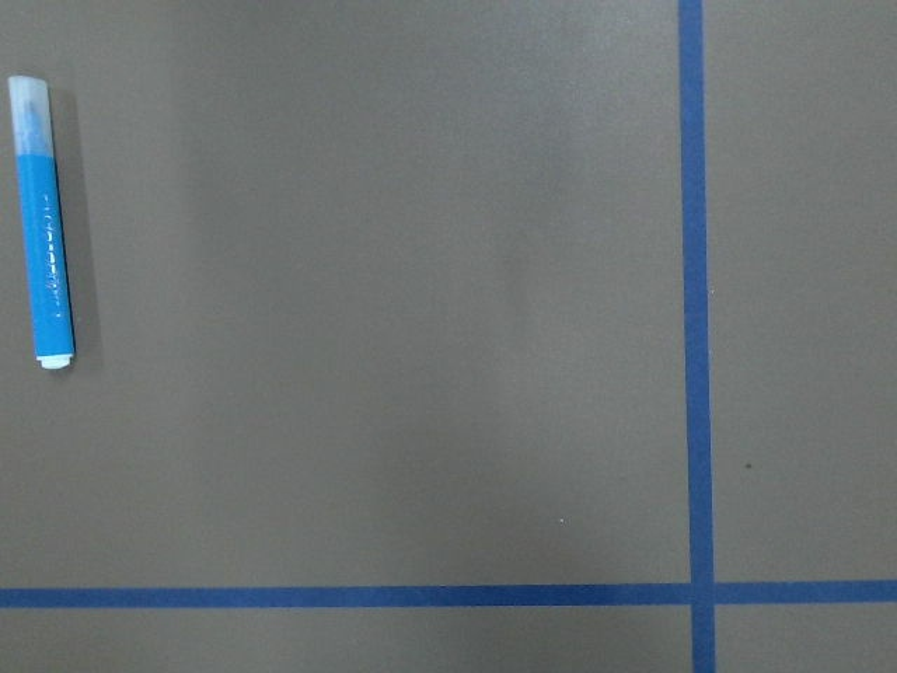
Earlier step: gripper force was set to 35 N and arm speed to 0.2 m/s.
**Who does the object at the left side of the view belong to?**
Can't tell from the photo.

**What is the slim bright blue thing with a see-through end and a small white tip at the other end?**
It is a blue marker pen with a clear cap.

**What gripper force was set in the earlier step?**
35 N

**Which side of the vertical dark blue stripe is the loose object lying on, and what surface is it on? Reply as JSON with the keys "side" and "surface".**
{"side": "left", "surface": "grey surface"}

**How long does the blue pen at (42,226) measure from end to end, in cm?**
Around 13.5 centimeters long.

